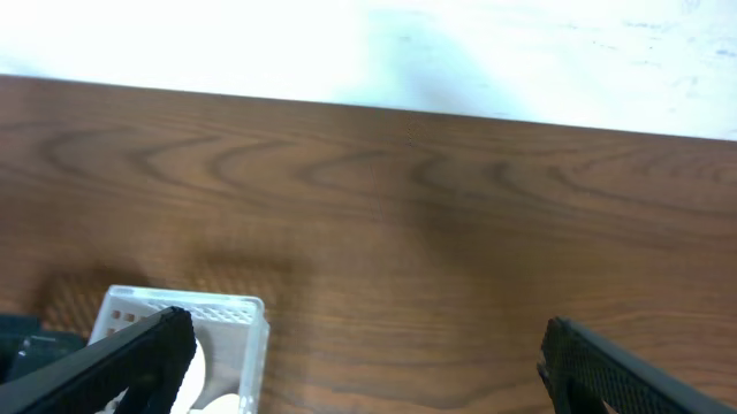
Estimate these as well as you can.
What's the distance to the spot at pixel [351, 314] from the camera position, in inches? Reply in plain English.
It's 14.9 inches away.
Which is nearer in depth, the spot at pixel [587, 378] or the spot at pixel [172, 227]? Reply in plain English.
Looks like the spot at pixel [587, 378].
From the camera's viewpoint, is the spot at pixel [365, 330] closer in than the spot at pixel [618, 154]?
yes
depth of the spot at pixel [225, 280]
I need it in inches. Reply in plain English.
Estimated at 15.3 inches.
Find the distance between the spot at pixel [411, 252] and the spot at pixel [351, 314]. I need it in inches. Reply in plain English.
~3.6 inches
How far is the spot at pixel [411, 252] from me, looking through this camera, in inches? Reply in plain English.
Looks like 16.0 inches.
